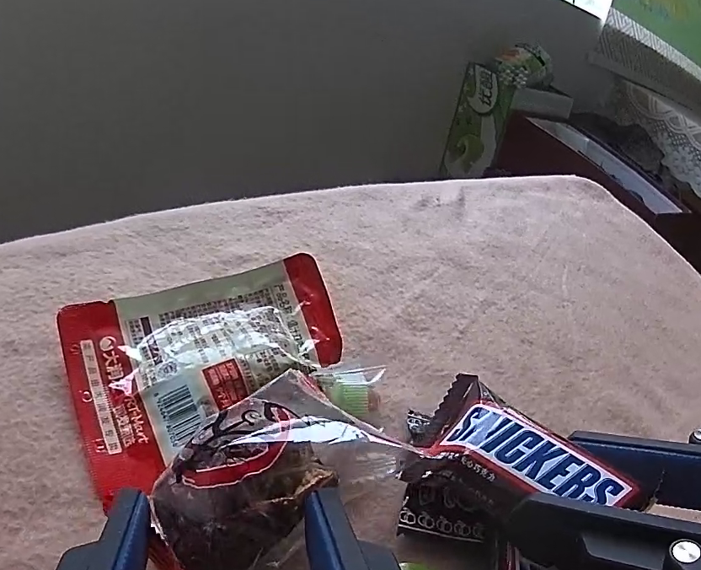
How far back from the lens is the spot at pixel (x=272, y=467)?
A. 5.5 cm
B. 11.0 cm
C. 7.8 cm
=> B. 11.0 cm
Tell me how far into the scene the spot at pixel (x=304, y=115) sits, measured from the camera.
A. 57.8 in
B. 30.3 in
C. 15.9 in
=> B. 30.3 in
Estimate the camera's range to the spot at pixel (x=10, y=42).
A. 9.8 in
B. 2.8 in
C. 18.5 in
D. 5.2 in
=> C. 18.5 in
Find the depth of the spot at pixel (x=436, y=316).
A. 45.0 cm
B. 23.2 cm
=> B. 23.2 cm
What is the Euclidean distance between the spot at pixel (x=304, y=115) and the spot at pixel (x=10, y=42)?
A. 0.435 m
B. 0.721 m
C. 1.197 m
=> A. 0.435 m
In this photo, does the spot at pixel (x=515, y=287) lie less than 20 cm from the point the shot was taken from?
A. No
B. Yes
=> A. No
